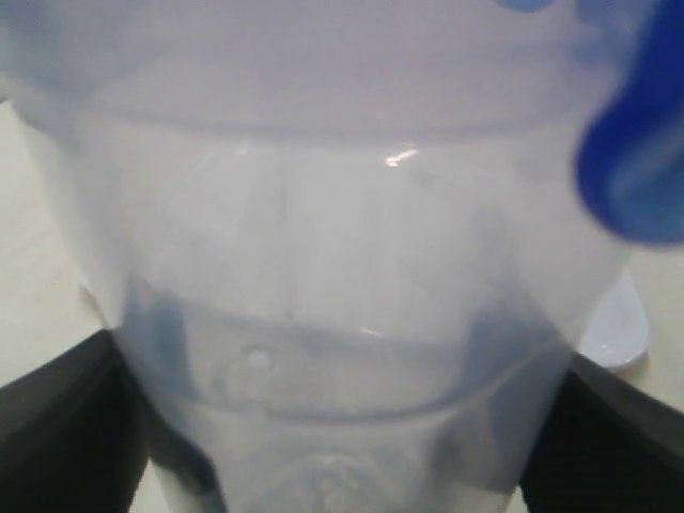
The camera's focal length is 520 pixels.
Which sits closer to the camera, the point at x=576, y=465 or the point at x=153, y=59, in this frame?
Going with the point at x=576, y=465.

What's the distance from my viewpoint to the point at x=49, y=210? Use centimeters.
That's 31 centimetres.

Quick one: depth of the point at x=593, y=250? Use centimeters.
Close to 26 centimetres.

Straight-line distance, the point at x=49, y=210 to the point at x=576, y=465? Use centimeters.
About 31 centimetres apart.

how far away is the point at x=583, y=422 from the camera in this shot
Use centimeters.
Roughly 8 centimetres from the viewpoint.

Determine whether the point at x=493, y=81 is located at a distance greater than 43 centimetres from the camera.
no

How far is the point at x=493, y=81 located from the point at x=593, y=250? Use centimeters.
It's about 10 centimetres.

